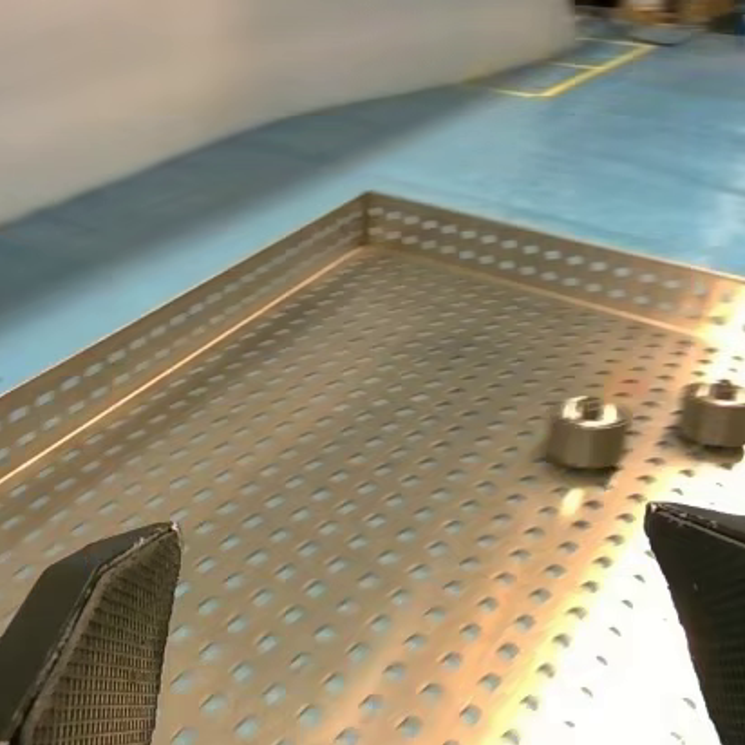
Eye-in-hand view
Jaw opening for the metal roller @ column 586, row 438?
32mm

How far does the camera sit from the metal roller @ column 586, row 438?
331mm

